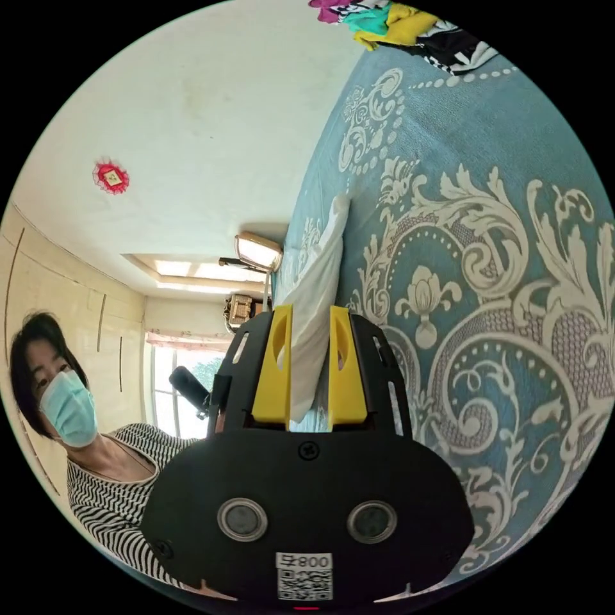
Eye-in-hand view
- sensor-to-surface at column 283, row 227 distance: 1190 mm.
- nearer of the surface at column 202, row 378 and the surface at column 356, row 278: The surface at column 356, row 278.
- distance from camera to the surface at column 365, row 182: 232 mm.
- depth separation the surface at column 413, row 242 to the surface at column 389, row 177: 30 mm.
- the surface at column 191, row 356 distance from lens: 3543 mm.
